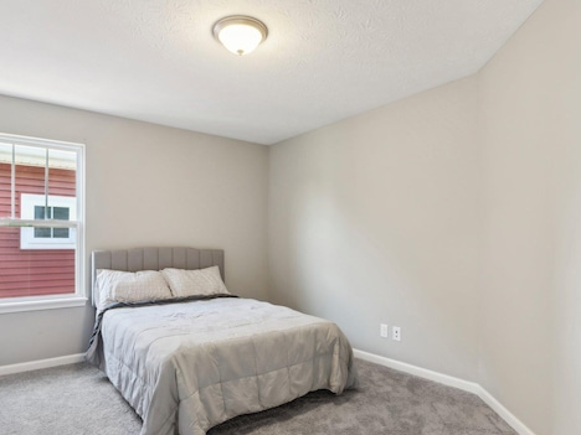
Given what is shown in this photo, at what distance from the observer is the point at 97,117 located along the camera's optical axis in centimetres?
355

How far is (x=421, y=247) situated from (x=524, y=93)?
1365 millimetres

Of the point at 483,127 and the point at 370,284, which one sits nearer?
the point at 483,127

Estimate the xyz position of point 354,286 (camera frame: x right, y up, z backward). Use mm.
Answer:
(639, -717, -3730)

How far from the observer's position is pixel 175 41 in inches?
91.3

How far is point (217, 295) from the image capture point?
3.78 meters

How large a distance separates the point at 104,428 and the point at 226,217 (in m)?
2.74

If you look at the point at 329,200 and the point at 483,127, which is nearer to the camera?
the point at 483,127

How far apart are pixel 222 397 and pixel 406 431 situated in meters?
1.16

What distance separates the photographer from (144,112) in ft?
11.7

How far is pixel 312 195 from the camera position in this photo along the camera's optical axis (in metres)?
4.26

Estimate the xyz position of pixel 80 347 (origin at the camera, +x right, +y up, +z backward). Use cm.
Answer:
(-206, -127, -329)

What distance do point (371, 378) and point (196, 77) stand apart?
9.44 feet

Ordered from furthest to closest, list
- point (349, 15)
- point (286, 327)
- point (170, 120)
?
1. point (170, 120)
2. point (286, 327)
3. point (349, 15)

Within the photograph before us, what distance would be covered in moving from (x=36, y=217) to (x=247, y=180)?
2.42 metres

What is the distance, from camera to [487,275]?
9.07ft

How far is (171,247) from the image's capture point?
155 inches

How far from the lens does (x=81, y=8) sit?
6.44 ft

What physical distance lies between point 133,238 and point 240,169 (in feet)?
5.33

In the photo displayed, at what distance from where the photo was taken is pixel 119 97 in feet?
10.4

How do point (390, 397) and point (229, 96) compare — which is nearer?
point (390, 397)

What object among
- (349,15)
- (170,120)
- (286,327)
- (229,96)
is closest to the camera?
(349,15)

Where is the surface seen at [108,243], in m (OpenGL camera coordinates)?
(-1.87, -0.27, -3.53)
